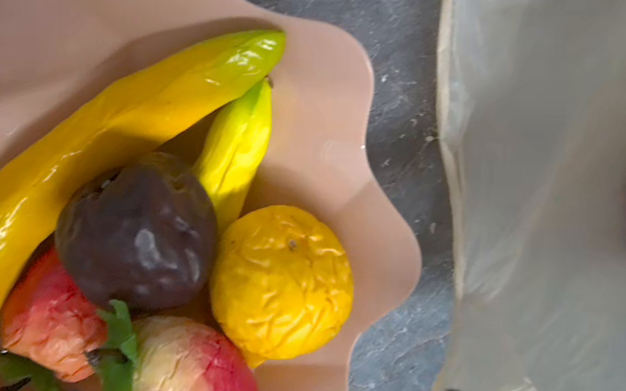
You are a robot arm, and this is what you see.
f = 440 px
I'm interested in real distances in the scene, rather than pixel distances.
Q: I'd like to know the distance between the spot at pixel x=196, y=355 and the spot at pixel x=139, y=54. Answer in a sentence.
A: The segment joining the spot at pixel x=196, y=355 and the spot at pixel x=139, y=54 has a length of 12.2cm.
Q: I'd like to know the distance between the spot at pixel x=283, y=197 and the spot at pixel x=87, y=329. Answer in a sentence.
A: The segment joining the spot at pixel x=283, y=197 and the spot at pixel x=87, y=329 has a length of 10.7cm.
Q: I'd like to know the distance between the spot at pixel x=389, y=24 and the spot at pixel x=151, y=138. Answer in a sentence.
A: The segment joining the spot at pixel x=389, y=24 and the spot at pixel x=151, y=138 has a length of 15.8cm.
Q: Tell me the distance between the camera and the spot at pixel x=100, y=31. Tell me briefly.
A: The camera depth at the spot at pixel x=100, y=31 is 17.3cm.
